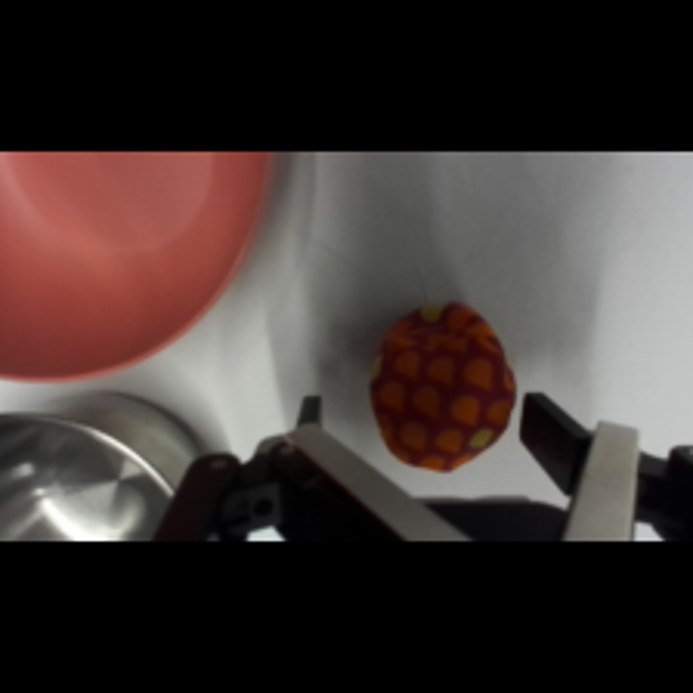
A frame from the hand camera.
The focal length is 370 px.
What width must the gripper clear to close on the red ball? Give it in cm. -> 5 centimetres
Range to the shiny metal bowl at (78, 471)? Give it in cm. -> 21 centimetres
From this vantage point, how far off is the pink bowl at (109, 255)? Give it in cm. -> 17 centimetres
Estimate how far from the lens the red ball is. Give it in cm. -> 13 centimetres
Give me the direct distance from the pink bowl at (109, 255) to the red ball at (443, 385). Give it in cm. -> 16 centimetres
